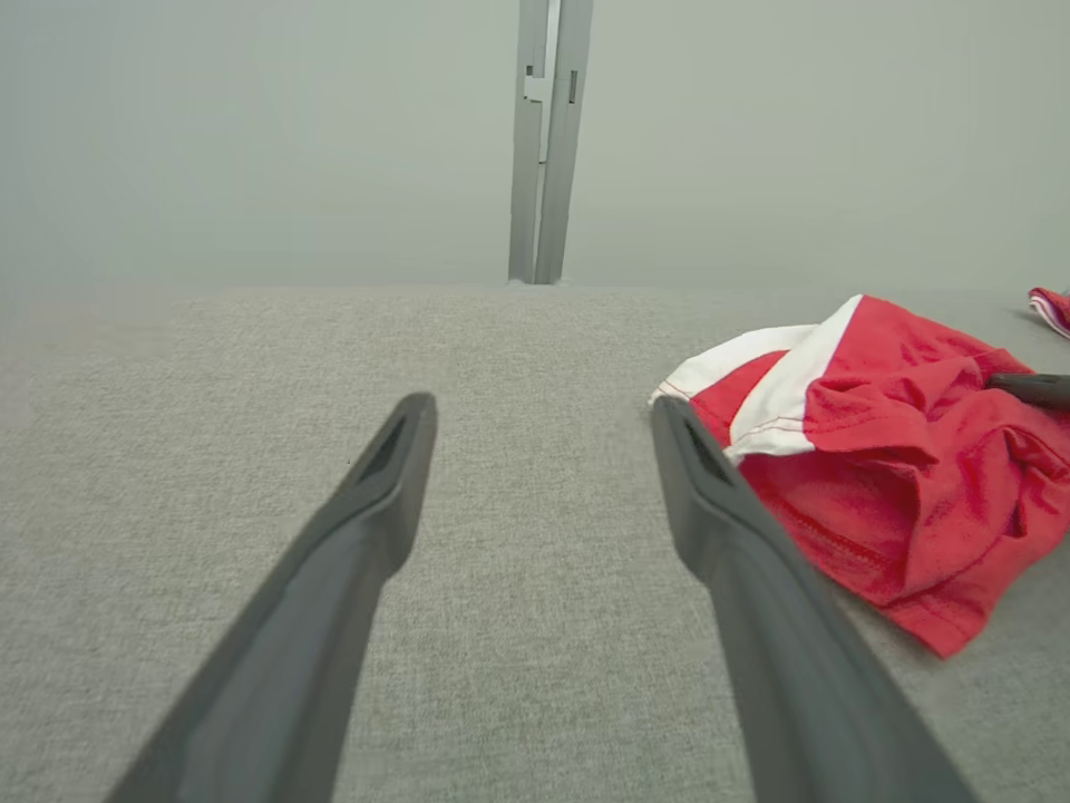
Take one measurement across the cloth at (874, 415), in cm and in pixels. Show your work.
Real span ~ 14.4 cm
Edge pixels: (783, 327), (1028, 564)
Apparent span = sqrt((1028 - 783)**2 + (564 - 327)**2) = 341 px
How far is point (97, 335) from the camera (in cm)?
33.9
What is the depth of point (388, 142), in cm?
65.0
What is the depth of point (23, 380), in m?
0.294
